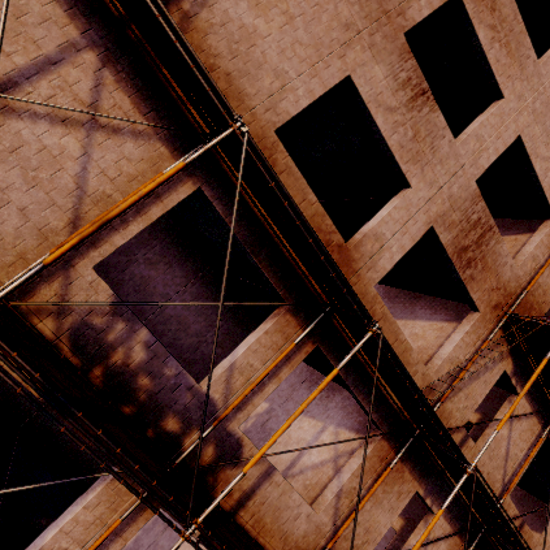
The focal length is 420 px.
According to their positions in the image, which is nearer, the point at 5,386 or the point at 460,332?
the point at 460,332

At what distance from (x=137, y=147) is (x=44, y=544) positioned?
6.38 m

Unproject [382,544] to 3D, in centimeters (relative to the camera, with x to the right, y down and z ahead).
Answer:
(519, 1267, 2098)

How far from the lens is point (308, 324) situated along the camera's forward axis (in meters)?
8.60

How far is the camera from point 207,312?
16.1 meters

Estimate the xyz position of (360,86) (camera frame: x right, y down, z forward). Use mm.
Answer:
(1825, -4000, 8383)

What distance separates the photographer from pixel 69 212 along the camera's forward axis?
6489 millimetres

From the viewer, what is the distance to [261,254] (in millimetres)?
7952

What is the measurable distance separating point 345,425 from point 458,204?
20.9ft

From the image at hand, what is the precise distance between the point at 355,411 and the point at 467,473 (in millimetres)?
3317

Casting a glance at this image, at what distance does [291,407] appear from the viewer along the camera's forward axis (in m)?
13.1

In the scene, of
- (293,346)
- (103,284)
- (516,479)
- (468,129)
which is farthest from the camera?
(516,479)

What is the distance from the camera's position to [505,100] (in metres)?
10.3

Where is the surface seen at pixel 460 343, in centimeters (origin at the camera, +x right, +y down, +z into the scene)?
(474, 171, 1061)

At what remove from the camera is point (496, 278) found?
10.9 m

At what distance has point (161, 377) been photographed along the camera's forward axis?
7.47 metres

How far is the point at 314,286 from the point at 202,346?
899 cm

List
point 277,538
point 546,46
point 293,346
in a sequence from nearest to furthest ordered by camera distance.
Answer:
point 293,346, point 277,538, point 546,46

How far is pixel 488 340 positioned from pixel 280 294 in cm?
604

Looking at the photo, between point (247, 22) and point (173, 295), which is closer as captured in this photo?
point (247, 22)

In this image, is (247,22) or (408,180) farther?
(408,180)

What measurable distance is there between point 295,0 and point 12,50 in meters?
4.94

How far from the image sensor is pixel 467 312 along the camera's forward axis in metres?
11.7
